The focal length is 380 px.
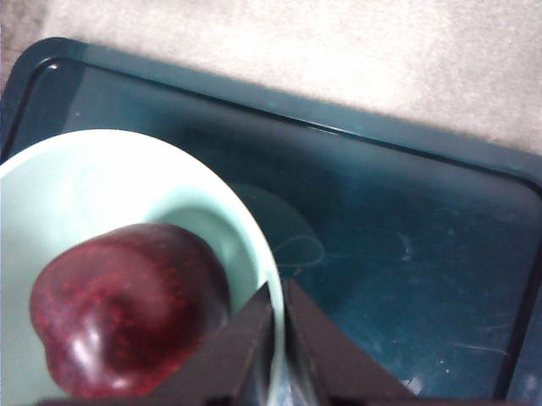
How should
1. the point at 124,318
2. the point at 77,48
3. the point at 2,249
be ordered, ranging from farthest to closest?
the point at 77,48 > the point at 2,249 > the point at 124,318

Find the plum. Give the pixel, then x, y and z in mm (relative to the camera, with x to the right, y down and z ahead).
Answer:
(127, 309), at (-43, 30, 109)

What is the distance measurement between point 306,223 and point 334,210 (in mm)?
13

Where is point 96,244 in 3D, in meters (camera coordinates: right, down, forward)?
(-0.056, 0.013, 0.119)

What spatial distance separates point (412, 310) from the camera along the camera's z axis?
0.147 meters

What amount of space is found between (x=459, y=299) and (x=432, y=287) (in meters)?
0.010

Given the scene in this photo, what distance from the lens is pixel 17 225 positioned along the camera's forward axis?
130 millimetres

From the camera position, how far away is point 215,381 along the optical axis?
0.070 m

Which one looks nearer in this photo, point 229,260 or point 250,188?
point 229,260

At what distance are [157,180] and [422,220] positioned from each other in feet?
0.333

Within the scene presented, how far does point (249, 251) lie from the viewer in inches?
4.83

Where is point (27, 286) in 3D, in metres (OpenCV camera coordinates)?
(-0.091, 0.031, 0.139)

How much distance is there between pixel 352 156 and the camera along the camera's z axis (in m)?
0.159

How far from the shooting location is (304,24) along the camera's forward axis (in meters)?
0.172

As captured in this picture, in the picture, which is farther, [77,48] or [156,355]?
[77,48]

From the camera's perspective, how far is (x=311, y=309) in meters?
0.100

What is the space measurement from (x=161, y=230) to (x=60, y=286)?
0.034 metres

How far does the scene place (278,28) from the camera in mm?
174
